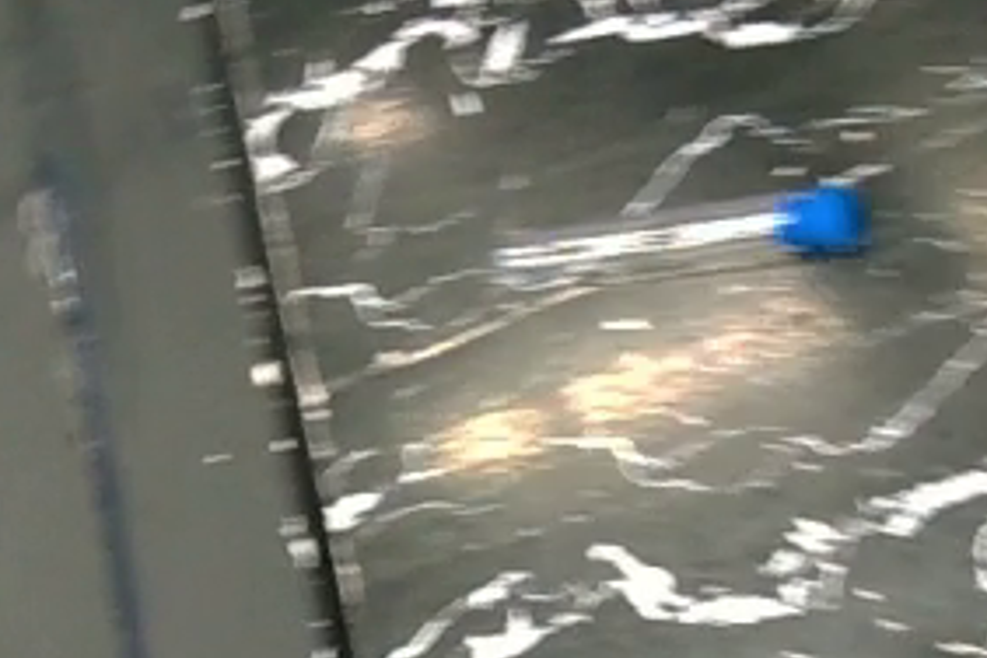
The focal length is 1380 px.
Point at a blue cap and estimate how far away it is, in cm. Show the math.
Position in the image: (817, 222)
Edges: (778, 220), (866, 220)
Size in pixels = 866 - 778 = 88 px
True size ≈ 1.9 cm
Distance = focal length * true size / size in pixels = 1380 * 1.9 / 88 = 29.8 cm
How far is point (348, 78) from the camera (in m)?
0.368
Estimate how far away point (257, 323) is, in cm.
36.9
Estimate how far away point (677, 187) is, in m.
0.326
